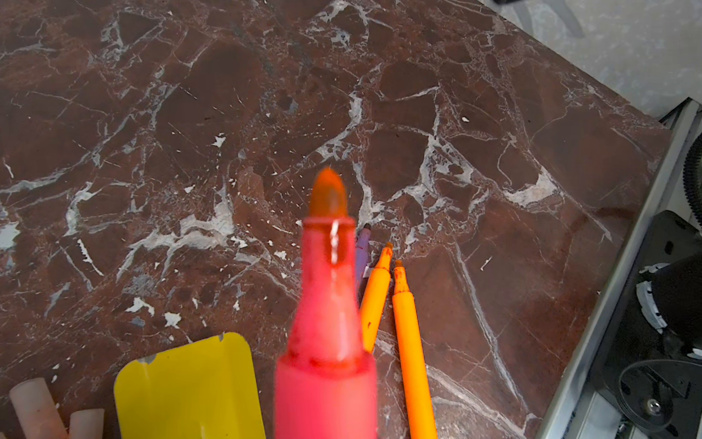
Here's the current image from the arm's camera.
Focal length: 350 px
pixel column 651, row 79 range from camera (centimeters): 49.1
range pixel column 593, row 282 to pixel column 53, row 363 (centimeters): 39.7
camera-nearest of pixel column 326, row 44 and pixel column 604, row 32: pixel column 326, row 44
further back: pixel column 130, row 88 or pixel column 310, row 20: pixel column 310, row 20
d(pixel column 651, row 79, pixel column 130, row 88) (centimeters): 61.9
